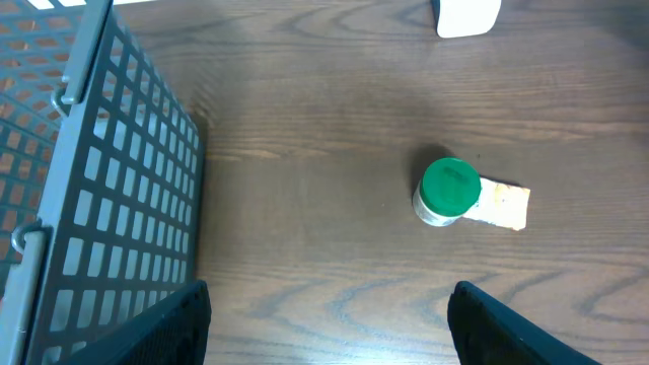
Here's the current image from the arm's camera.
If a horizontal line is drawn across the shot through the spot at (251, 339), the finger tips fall above it.
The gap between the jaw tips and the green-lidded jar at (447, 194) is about 30.5 cm.
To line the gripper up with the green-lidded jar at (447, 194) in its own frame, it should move 13.5 cm to the right and 10.1 cm down.
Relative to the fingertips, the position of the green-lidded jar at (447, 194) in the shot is higher.
